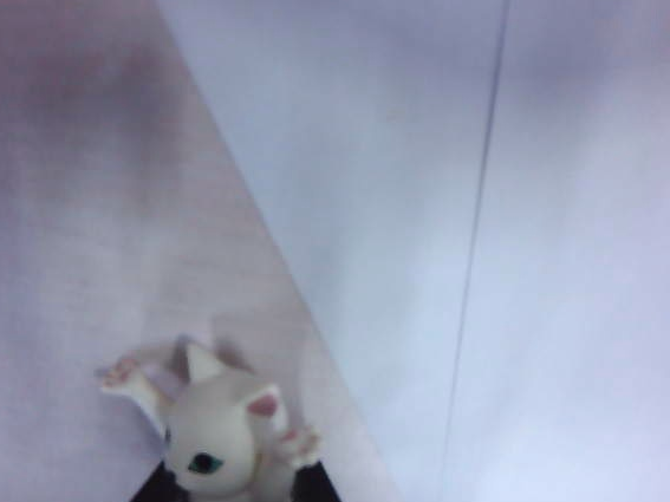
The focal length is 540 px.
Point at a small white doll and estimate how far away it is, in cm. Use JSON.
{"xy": [235, 455], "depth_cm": 8.2}
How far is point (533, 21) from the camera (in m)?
0.08
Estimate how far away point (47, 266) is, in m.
0.09
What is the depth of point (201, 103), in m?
0.08
